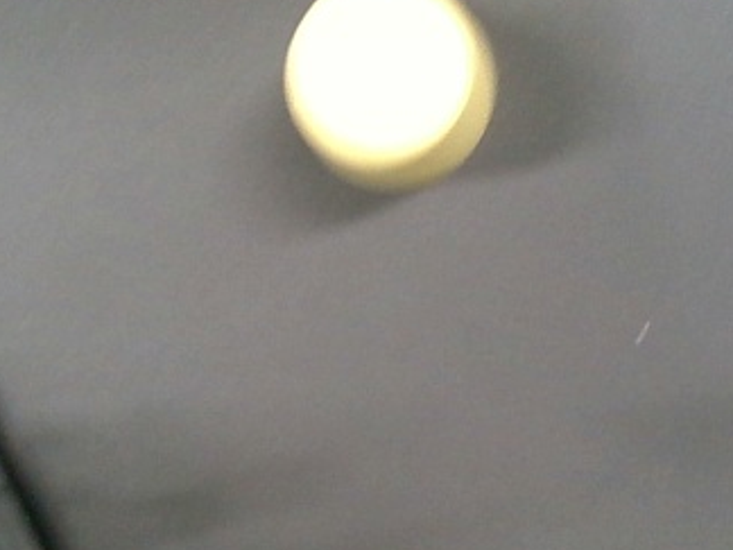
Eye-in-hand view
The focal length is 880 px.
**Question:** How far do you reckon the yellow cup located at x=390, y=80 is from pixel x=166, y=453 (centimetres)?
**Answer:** ~19.8 centimetres

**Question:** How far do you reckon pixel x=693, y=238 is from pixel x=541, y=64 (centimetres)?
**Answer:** ~9.3 centimetres

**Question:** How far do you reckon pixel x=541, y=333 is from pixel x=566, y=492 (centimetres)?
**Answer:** ~7.0 centimetres

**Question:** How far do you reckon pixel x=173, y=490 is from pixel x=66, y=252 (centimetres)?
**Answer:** ~11.1 centimetres

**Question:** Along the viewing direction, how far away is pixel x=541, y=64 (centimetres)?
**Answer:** ~34.7 centimetres

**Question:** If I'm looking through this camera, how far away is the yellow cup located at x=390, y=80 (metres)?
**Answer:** ~0.268 metres

